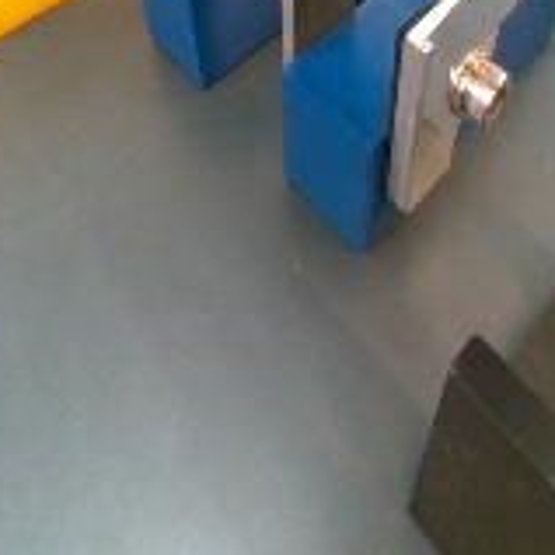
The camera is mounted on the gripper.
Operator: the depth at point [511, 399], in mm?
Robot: 75 millimeters
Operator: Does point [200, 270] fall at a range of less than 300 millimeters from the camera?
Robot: yes
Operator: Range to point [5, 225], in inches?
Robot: 6 inches
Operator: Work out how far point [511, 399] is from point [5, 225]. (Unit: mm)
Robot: 140 millimeters
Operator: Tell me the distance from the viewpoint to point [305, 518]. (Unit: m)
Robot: 0.12 meters
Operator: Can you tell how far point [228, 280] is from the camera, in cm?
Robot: 15 centimeters
